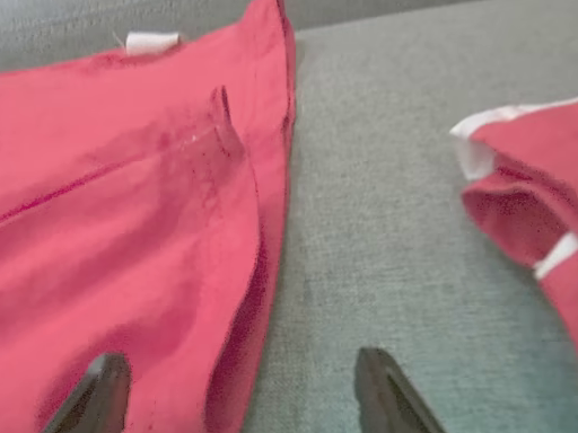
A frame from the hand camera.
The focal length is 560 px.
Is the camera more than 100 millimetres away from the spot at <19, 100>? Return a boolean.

True

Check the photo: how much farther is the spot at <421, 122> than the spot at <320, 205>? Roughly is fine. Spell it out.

Twenty-eight millimetres

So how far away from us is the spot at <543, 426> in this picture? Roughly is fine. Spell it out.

One hundred eighteen millimetres

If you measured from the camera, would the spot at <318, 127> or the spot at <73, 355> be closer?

The spot at <73, 355>

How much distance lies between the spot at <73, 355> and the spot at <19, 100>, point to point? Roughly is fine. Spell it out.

One hundred sixty millimetres

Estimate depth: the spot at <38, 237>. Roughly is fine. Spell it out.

One hundred fifty-four millimetres

